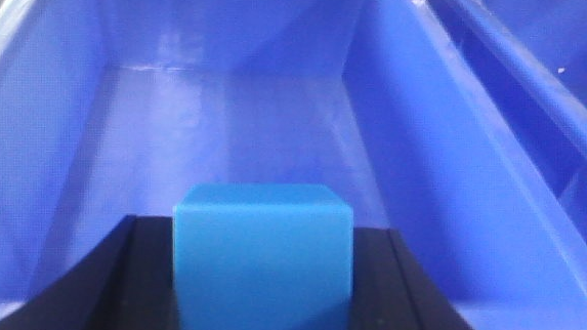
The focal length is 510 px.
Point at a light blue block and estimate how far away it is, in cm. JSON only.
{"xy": [264, 249], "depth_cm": 9.2}
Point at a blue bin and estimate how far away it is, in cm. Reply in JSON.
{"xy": [155, 65], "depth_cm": 64.0}
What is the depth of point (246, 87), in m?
0.636
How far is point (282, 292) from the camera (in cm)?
9.5
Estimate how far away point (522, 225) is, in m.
0.289
